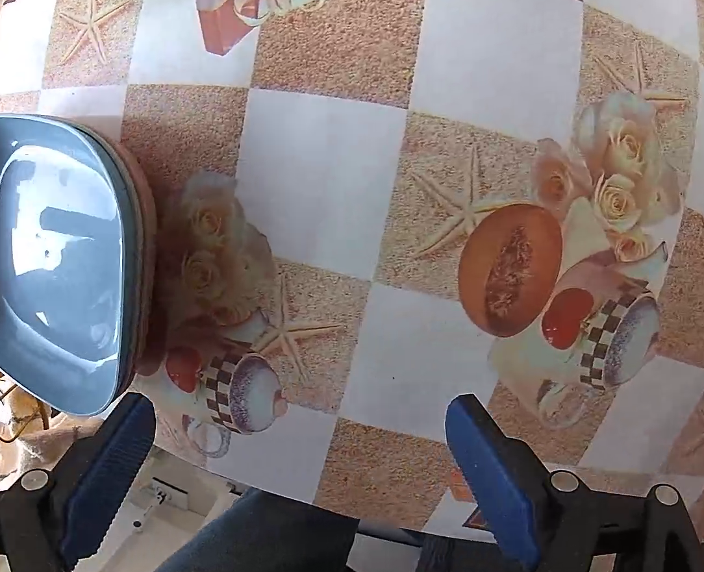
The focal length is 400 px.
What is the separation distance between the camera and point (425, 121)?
15.1cm

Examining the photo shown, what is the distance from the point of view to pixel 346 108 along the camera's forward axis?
15.4 cm

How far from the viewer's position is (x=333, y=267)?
17.7cm

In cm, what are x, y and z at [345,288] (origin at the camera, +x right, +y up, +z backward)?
(-0.3, -0.1, -17.9)

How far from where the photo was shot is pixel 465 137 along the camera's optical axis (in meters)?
0.15

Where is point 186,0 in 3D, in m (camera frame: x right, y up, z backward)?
(-0.077, 0.143, -0.148)

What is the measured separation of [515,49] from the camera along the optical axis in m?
0.13

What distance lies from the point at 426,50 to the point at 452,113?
28mm

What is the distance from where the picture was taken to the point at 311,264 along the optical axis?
0.585 ft

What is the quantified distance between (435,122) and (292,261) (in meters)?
0.09

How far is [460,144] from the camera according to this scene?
0.15 metres

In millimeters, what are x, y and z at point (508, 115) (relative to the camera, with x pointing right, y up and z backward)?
(66, 68, -143)

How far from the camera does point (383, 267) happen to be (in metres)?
0.17

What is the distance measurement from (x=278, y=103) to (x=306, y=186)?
39 mm

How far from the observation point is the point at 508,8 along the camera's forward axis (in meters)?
0.13
